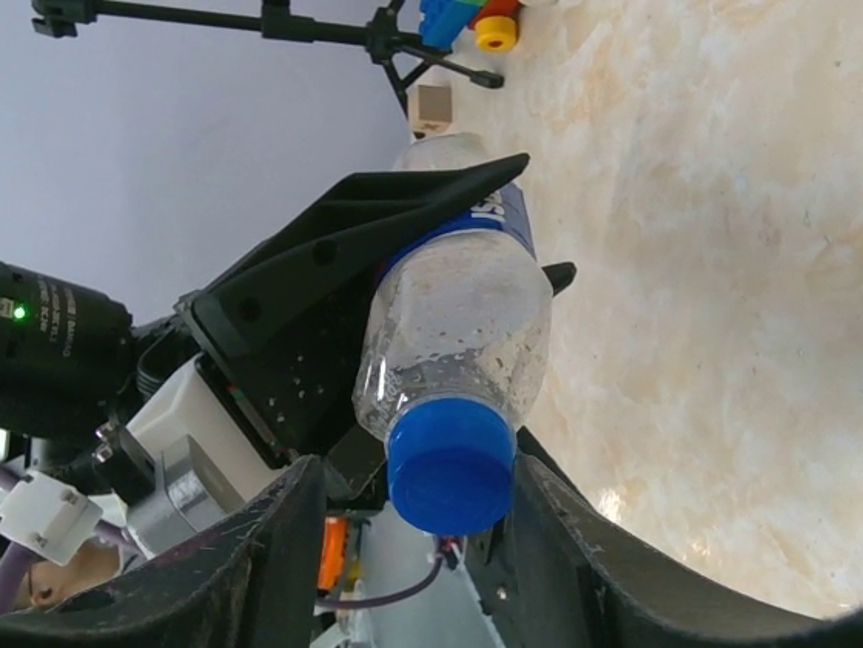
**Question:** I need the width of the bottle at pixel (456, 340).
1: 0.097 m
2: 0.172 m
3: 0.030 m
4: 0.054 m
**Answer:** 4

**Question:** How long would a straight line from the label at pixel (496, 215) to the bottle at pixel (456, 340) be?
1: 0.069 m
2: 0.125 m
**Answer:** 1

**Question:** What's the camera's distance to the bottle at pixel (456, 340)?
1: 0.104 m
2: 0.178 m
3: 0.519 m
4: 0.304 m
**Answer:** 2

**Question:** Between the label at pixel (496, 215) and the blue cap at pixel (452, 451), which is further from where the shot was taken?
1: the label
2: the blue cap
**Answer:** 1

